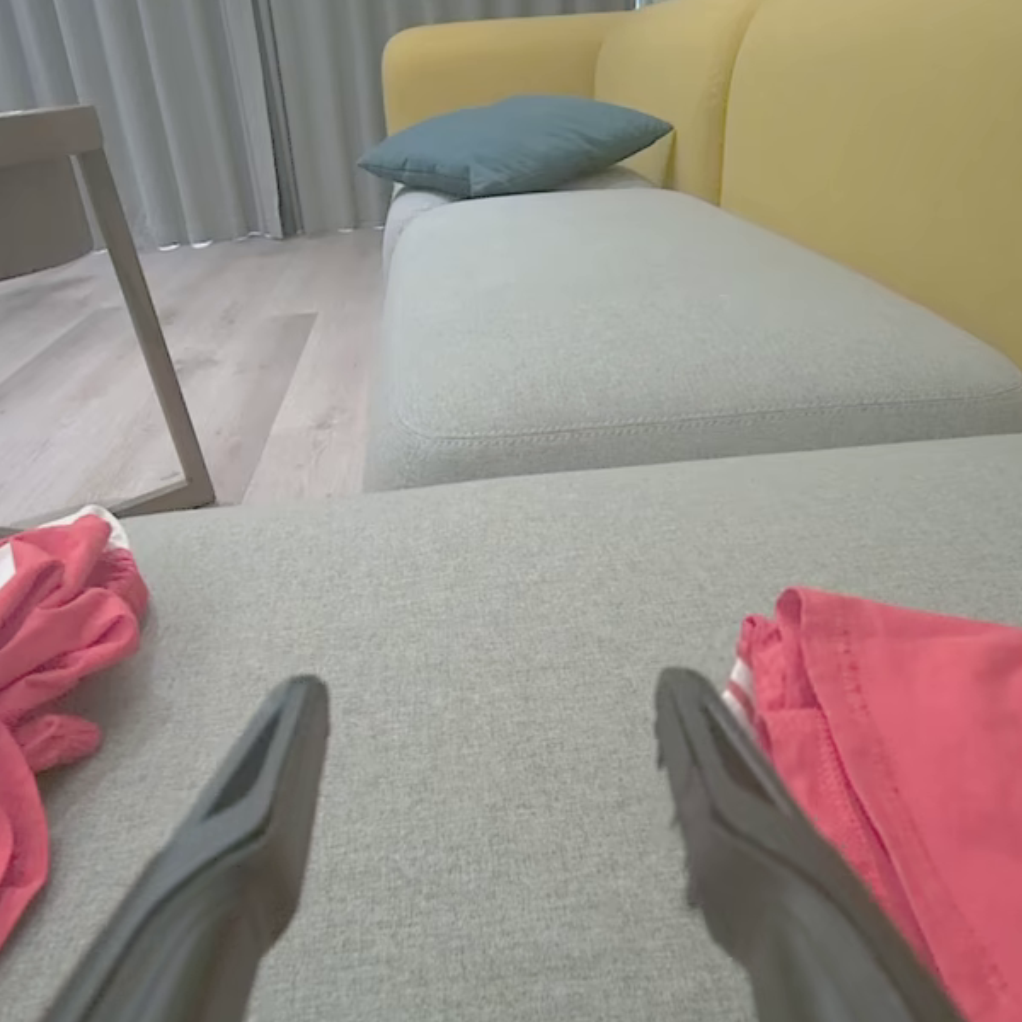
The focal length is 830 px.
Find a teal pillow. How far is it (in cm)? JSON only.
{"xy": [522, 143], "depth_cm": 156.2}
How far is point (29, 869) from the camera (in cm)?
25.2
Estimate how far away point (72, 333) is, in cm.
236.7
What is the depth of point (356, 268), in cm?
284.6
